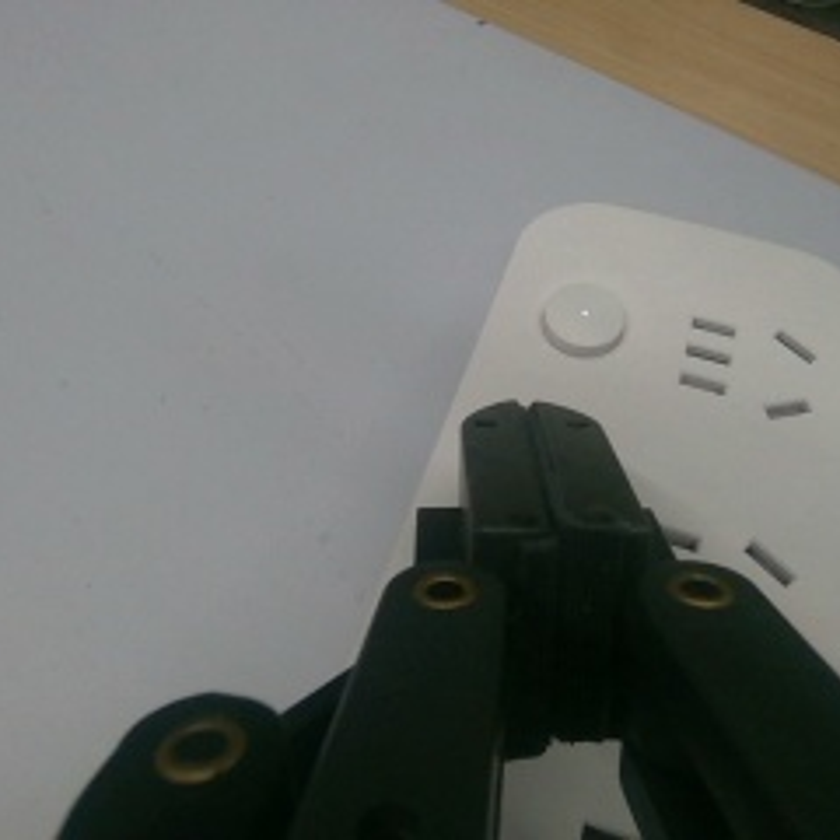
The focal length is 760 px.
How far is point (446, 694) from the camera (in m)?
0.057
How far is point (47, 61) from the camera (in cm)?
22.5
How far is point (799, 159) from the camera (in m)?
0.229
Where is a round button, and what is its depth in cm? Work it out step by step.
Pixel: (582, 316)
Edge pixels: (544, 320), (624, 320)
Apparent size = 624 - 544 = 80 px
True size: about 1.4 cm
Depth = focal length * true size / apparent size = 760 * 1.4 / 80 = 13.3 cm
